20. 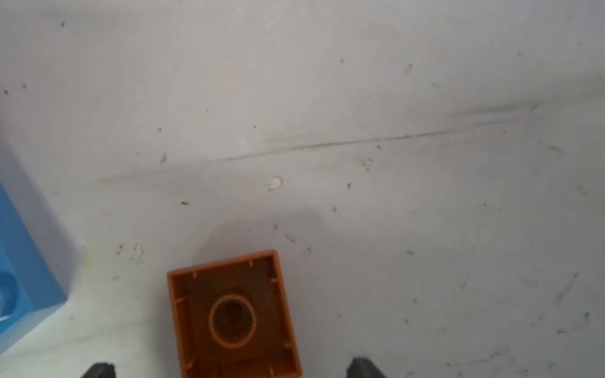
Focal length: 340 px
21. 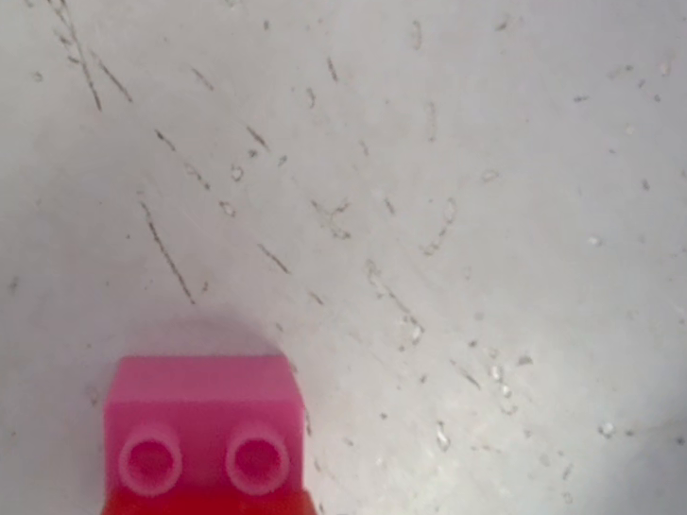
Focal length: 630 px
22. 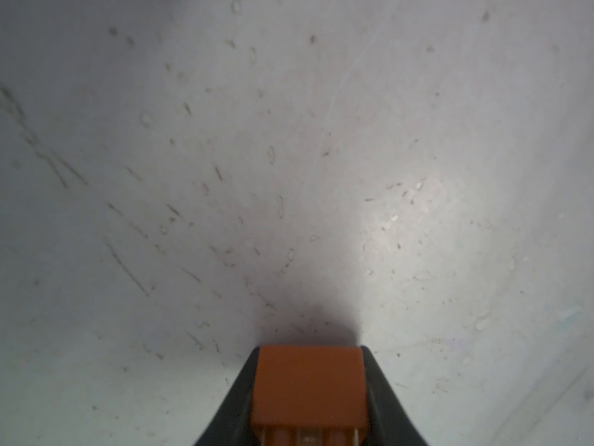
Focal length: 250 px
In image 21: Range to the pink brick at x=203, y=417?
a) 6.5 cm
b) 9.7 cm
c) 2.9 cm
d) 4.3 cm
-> b
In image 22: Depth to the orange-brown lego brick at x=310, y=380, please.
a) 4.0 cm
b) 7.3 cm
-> b
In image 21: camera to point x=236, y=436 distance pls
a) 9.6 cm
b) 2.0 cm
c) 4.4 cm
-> a
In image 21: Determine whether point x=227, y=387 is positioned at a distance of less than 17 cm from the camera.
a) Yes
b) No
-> a
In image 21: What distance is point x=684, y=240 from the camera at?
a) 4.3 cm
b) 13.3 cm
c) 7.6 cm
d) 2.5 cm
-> b
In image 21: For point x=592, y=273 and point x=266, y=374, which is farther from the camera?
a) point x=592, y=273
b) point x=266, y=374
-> a
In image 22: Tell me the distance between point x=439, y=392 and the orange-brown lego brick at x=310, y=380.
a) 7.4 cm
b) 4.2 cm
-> a
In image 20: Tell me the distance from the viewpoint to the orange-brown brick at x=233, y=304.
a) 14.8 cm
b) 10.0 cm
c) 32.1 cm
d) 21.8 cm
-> b
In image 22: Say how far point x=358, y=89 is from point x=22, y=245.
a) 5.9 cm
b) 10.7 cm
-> b
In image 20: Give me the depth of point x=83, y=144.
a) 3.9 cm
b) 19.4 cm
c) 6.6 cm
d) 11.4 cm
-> d
